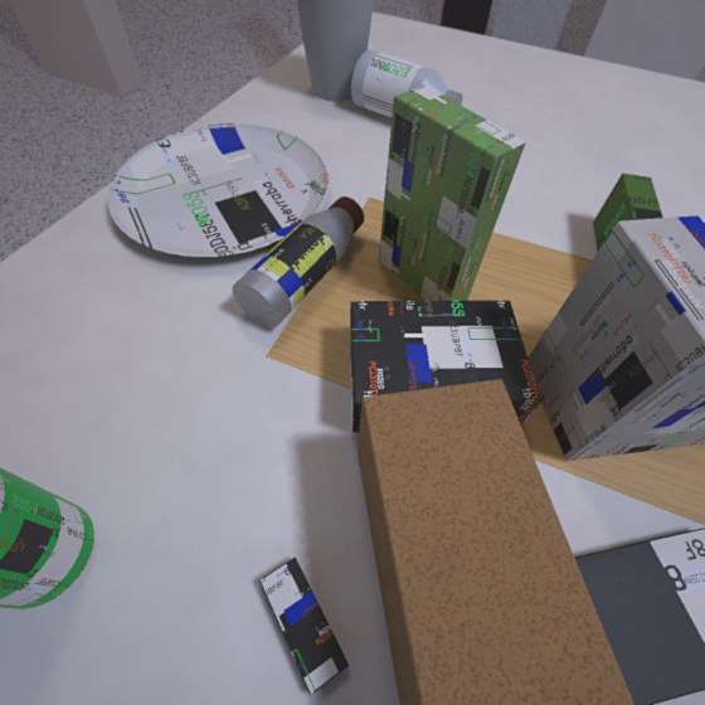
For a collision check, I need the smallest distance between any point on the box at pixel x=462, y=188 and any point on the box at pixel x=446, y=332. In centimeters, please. 1.7
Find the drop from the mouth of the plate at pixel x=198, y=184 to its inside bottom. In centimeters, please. 1.2
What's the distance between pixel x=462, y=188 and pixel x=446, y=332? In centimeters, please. 8.7
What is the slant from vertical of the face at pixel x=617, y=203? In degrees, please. 0
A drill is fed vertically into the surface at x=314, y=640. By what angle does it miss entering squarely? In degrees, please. 0
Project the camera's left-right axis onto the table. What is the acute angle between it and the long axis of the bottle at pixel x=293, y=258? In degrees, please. 57
